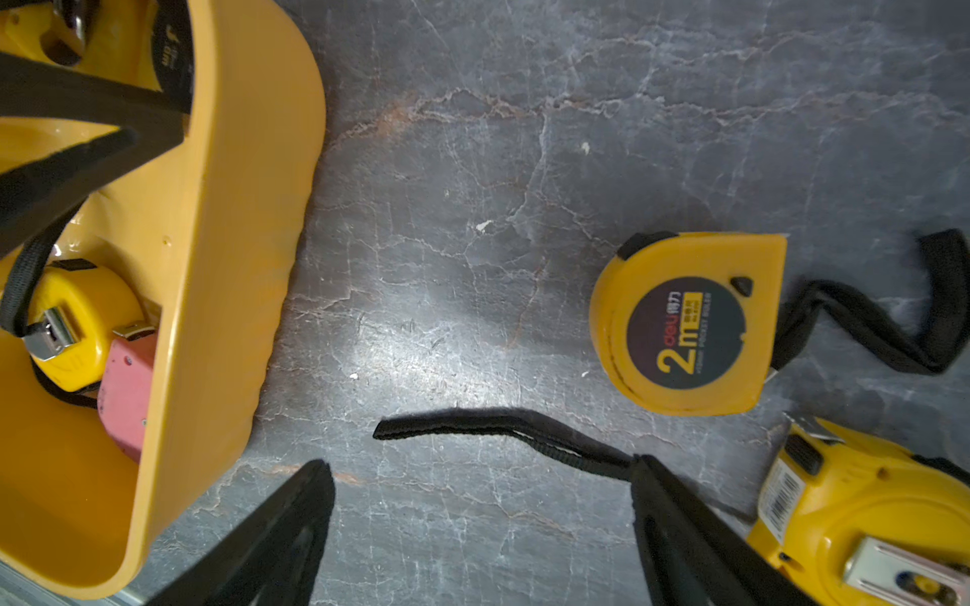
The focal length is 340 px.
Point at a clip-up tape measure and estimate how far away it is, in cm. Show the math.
Pixel: (688, 291)
Edges: (684, 415), (689, 233)
Apparent size = √((689 − 684)² + (415 − 233)²) = 182 px
Real size ≈ 5.7 cm
Distance = focal length × real size ÷ apparent size = 340 × 5.7 ÷ 182 = 10.6 cm
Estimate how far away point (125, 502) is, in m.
0.163
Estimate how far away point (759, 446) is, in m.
0.139
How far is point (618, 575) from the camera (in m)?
0.163
